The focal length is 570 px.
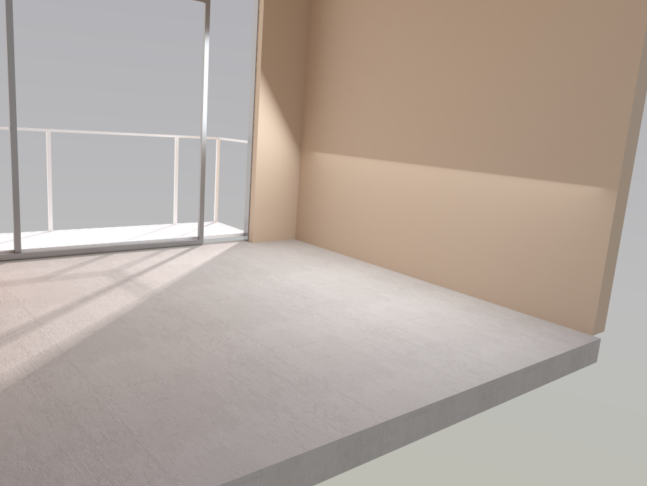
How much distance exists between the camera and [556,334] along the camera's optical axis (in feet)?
13.1

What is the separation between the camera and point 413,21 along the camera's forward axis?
504 centimetres

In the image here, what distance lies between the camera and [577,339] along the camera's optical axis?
12.8ft

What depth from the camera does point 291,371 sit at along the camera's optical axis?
309cm

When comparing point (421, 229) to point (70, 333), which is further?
point (421, 229)

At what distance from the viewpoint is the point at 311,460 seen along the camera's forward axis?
2366mm

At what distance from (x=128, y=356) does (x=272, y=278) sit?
1.89 metres

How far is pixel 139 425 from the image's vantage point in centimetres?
244

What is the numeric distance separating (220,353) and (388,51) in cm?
337

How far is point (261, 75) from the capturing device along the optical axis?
19.4 ft

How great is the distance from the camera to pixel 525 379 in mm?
3393

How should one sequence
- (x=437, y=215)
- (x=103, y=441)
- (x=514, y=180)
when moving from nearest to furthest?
(x=103, y=441), (x=514, y=180), (x=437, y=215)

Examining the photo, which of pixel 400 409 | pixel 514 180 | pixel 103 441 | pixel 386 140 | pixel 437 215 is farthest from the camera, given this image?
pixel 386 140

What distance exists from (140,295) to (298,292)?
1187 mm

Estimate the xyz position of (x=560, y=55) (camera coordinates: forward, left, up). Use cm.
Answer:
(405, -167, 132)

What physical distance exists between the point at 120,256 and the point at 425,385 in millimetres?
3335

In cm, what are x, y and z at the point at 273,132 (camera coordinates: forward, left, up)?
(614, 54, 118)

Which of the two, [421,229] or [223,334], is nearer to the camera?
[223,334]

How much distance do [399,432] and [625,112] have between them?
258cm

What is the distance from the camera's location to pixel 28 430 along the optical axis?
92.4 inches

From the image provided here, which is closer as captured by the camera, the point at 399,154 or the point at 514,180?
the point at 514,180

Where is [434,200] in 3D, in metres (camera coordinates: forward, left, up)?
(5.01, -0.97, 0.37)

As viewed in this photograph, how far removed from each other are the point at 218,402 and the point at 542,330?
245 centimetres
